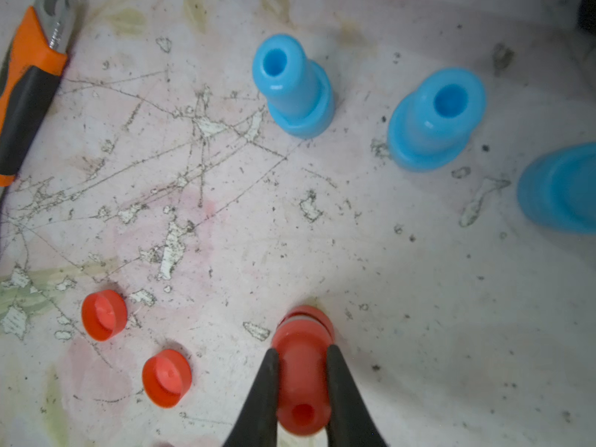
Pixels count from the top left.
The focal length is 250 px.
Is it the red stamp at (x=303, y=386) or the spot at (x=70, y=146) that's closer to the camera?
The red stamp at (x=303, y=386)
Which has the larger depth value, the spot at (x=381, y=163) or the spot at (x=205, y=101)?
The spot at (x=205, y=101)
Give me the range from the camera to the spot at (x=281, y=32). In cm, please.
11.2 cm
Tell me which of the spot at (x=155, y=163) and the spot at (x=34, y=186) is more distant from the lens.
The spot at (x=34, y=186)
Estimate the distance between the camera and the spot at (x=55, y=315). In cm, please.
16.6 cm
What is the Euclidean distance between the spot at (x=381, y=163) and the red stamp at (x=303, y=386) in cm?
8.2 cm
